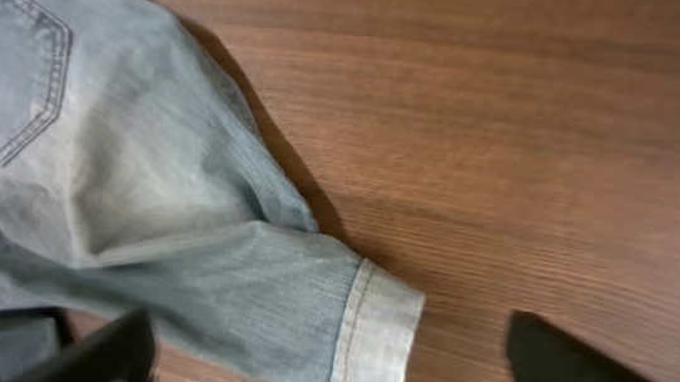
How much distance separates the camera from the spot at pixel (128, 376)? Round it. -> roughly 8 centimetres
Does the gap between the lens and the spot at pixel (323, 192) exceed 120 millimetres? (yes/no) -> yes
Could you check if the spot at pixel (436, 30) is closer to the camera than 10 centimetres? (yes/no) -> no
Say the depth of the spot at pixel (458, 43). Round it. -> roughly 23 centimetres
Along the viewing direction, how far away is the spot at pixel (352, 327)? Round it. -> roughly 21 centimetres
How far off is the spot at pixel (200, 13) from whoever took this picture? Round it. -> roughly 27 centimetres
